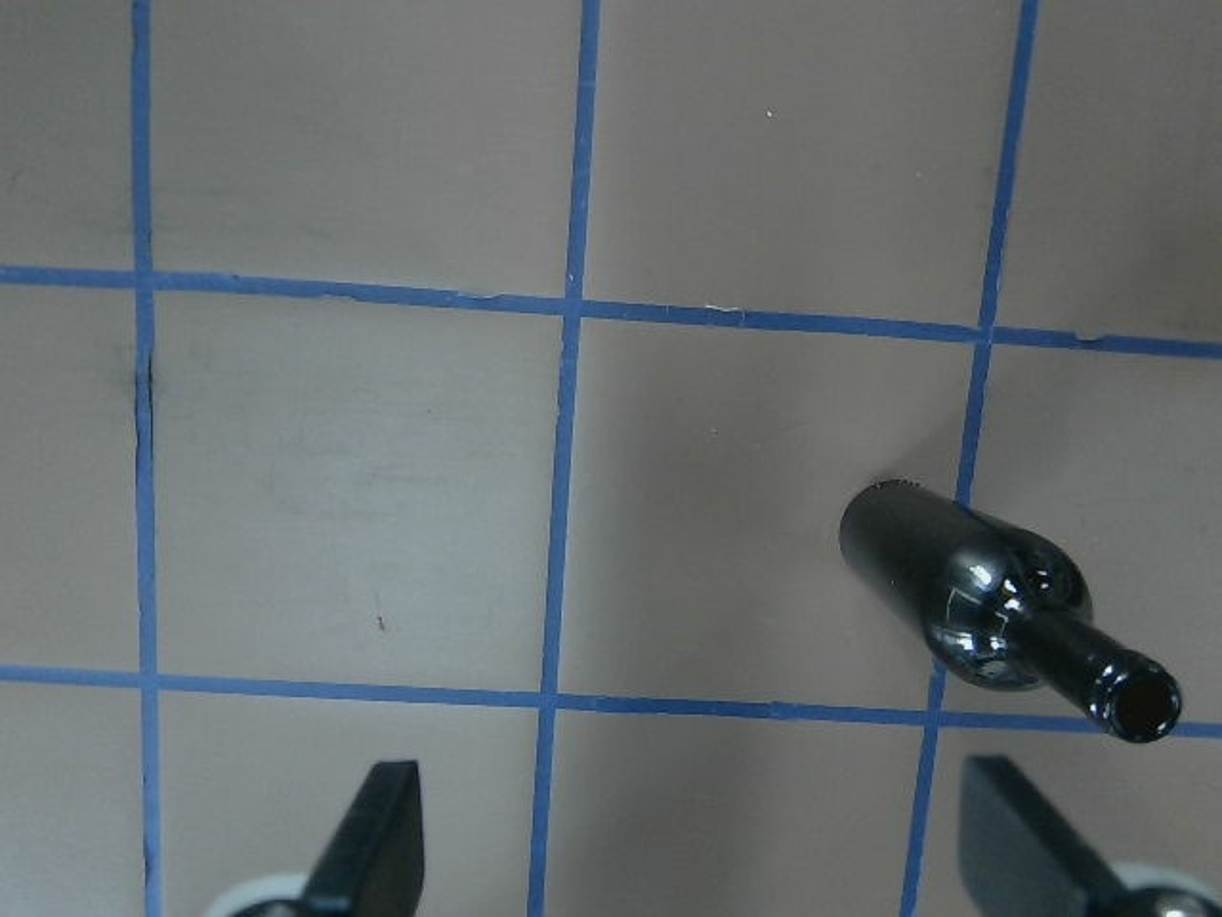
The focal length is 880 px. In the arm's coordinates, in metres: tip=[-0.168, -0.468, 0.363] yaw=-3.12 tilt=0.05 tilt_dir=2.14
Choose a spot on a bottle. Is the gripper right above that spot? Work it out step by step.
Bottle: at (995, 597)
Spot straight below the gripper: (621, 469)
Gap right in the image ≈ 0.147 m
Gap up in the image ≈ -0.029 m
Image right, in the arm's axes = (cos(yaw), sin(yaw)) = (cos(-3.12), sin(-3.12)) = (-1.000, -0.022)
Image up, in the arm's axes = (-sin(yaw), cos(yaw)) = (0.022, -1.000)
Move = gap right × image right + gap up × image up = 0.147 × (-1.000, -0.022) + (-0.029) × (0.022, -1.000) = (-0.148, 0.026) m
Target = tip + move = (-0.168, -0.468) + (-0.148, 0.026) = (-0.316, -0.442) m
Length of the move = √((-0.148)² + 0.026²) = 0.150 m
Lined up (within 0.02 m)? 0.150 ≥ 0.02, so no
